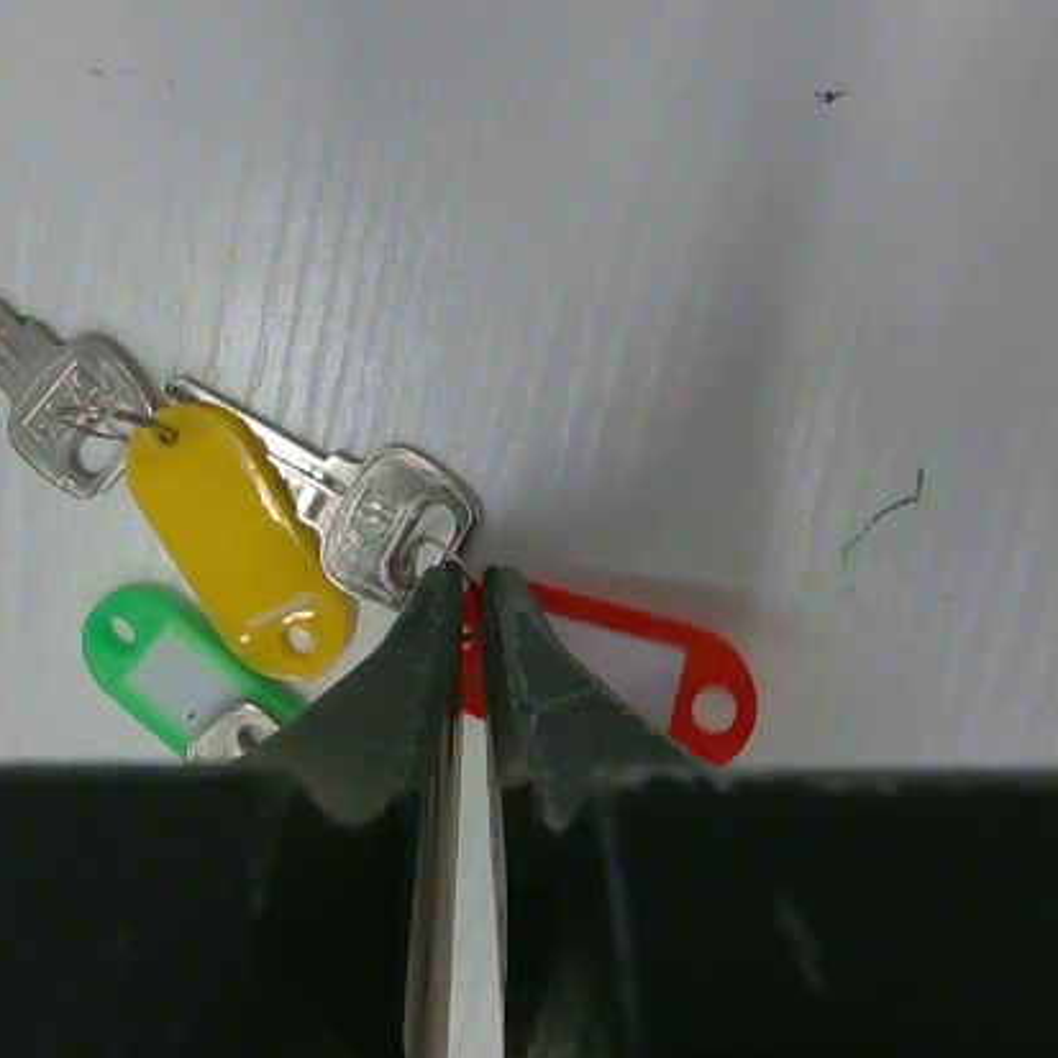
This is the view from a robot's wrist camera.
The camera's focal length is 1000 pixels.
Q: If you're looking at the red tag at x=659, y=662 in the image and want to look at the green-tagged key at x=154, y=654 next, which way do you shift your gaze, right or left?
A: left
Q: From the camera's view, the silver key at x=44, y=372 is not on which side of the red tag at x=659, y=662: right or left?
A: right
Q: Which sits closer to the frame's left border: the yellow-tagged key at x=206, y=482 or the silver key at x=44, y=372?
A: the silver key
